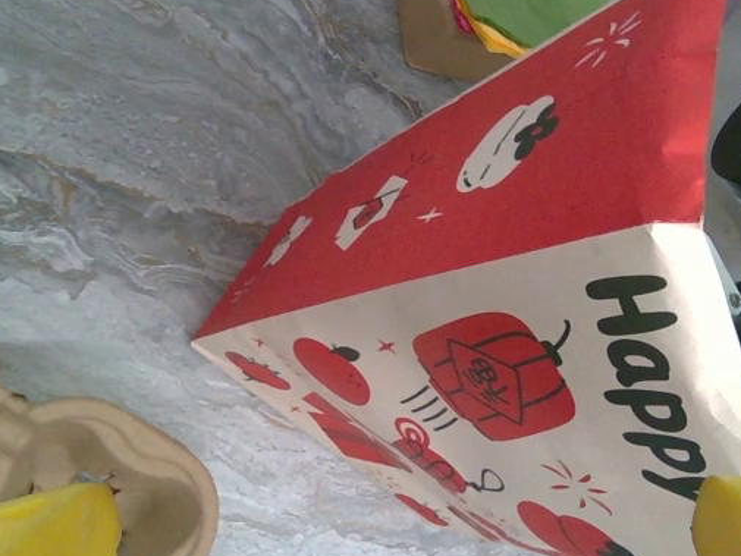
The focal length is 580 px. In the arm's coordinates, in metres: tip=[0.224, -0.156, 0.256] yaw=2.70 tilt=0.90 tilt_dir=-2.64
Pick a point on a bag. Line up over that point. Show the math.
Bag: pixel (506, 236)
Going straight down, the gripper lands at: (134, 462)
Offset right in the picture ≈ 0.040 m
Offset up in the picture ≈ 0.059 m
Picture right, in the arm's axes = (cos(yaw), sin(yaw)) = (cos(2.70), sin(2.70)) = (-0.904, 0.427)
Picture up, in the arm's axes = (-sin(yaw), cos(yaw)) = (-0.427, -0.904)
Move = offset right · picture right + offset up · picture up = 0.040 · (-0.904, 0.427) + 0.059 · (-0.427, -0.904) = (-0.061, -0.036) m
Goal = tip + move = (0.224, -0.156) + (-0.061, -0.036) = (0.163, -0.192) m
Distance to move = √((-0.061)² + (-0.036)²) = 0.071 m
Lined up before moving (within 0.02 m)? 0.071 ≥ 0.02, so no
